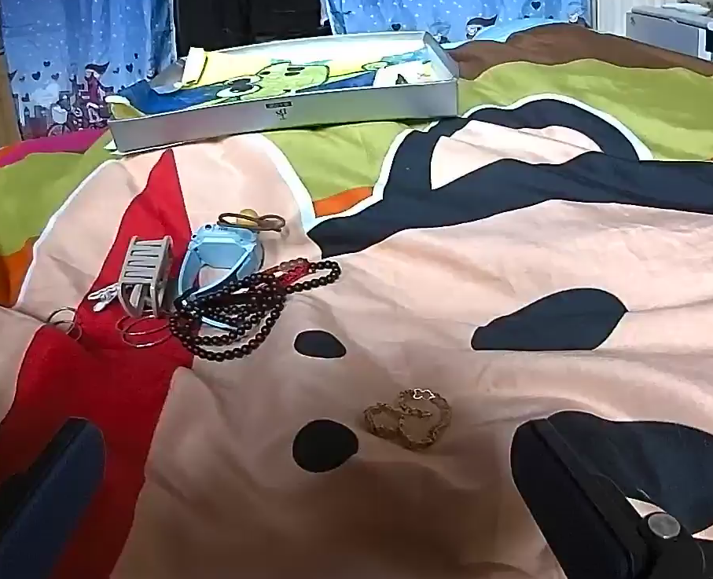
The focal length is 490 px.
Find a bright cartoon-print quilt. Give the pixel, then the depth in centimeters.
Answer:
[553, 287], 30.3 centimeters

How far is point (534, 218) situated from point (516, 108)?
7.26 inches

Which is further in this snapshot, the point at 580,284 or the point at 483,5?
the point at 483,5

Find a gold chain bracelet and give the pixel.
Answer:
(412, 417)

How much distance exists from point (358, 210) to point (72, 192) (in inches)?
11.56

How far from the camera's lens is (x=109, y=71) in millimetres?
1124

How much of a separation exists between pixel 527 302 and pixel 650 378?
4.56 inches

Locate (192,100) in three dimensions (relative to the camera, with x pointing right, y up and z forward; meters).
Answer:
(-0.198, 0.233, 0.537)

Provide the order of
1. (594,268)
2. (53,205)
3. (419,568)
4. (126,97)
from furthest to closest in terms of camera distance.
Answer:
(126,97) → (53,205) → (594,268) → (419,568)

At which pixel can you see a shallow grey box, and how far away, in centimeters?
(284, 115), 42.0 centimeters

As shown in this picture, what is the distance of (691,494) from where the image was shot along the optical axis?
0.525 feet

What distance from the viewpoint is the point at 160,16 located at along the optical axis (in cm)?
102.8

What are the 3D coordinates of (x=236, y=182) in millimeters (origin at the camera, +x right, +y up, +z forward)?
(-108, 97, 421)

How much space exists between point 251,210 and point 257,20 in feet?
3.221

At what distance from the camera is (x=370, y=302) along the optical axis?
12.73 inches

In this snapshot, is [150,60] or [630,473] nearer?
[630,473]

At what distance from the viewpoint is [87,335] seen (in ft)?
1.052

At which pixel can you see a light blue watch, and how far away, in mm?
(218,259), 374 mm

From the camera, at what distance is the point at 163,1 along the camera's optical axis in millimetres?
1012

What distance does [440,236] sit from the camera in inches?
13.27

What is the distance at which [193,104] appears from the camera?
0.526 m
